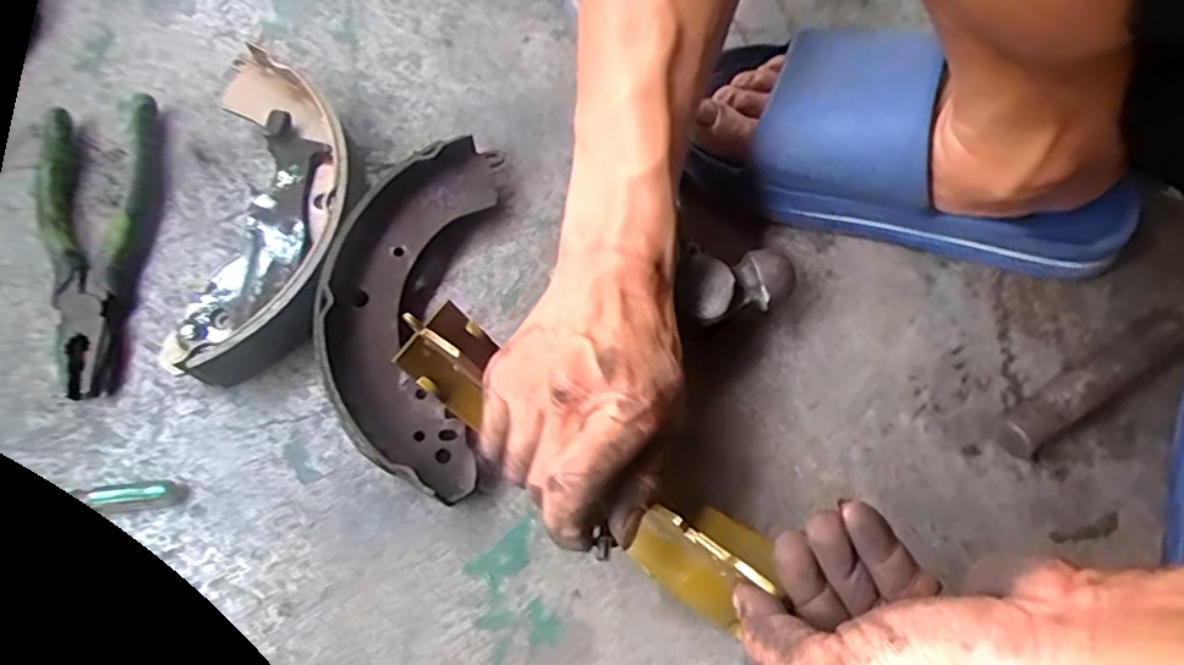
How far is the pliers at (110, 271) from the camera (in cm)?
43.1
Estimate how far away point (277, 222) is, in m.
0.406
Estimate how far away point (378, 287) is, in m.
0.387
